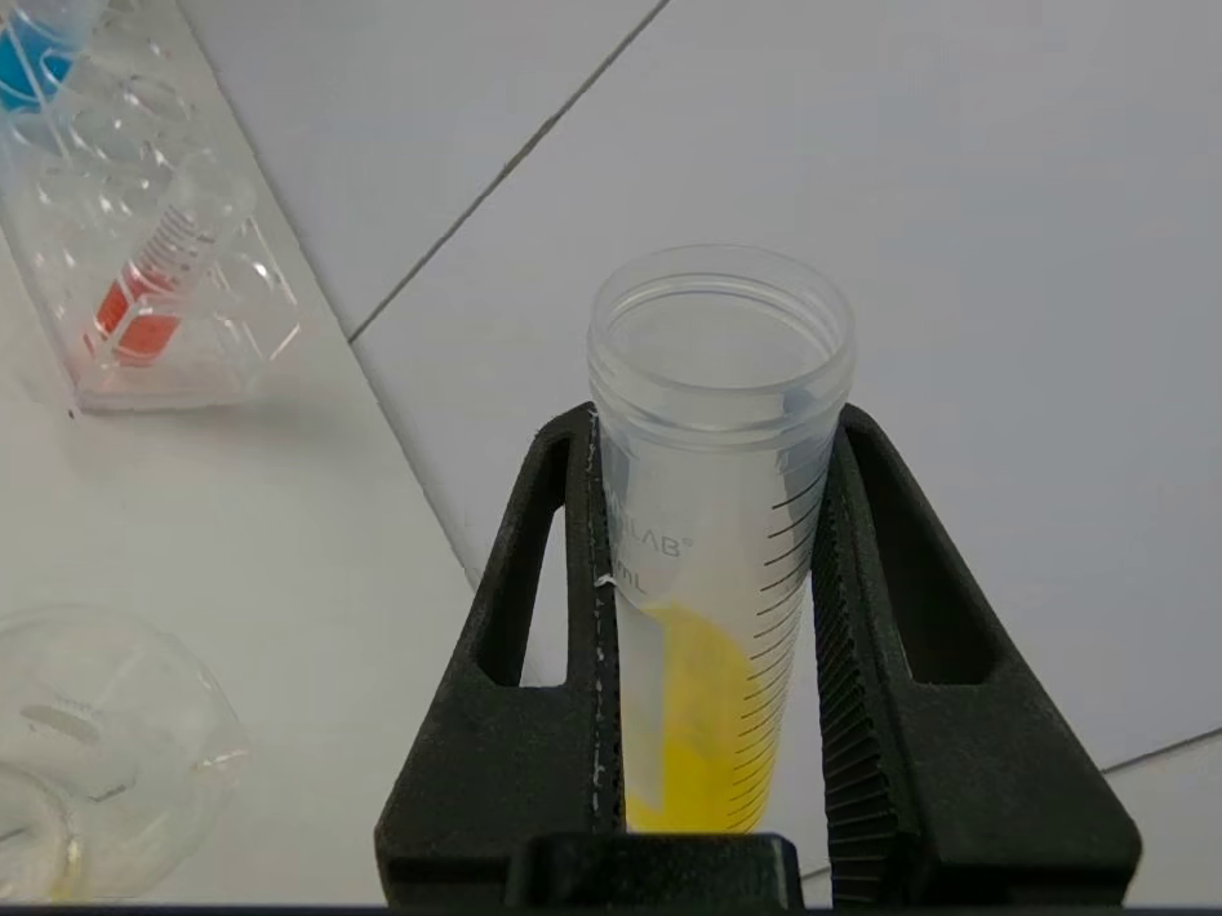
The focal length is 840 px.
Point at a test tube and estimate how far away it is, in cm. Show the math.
Pixel: (208, 204)
Opposite edges: (116, 344), (228, 168)
Size in the image = sqrt((228 - 116)^2 + (344 - 168)^2) = 209 px
Real size ≈ 8.9 cm
Distance from the camera = focal length * real size / size in the image = 840 * 8.9 / 209 = 35.8 cm
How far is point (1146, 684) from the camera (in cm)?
33.3
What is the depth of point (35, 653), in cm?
30.8
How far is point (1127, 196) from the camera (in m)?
0.32
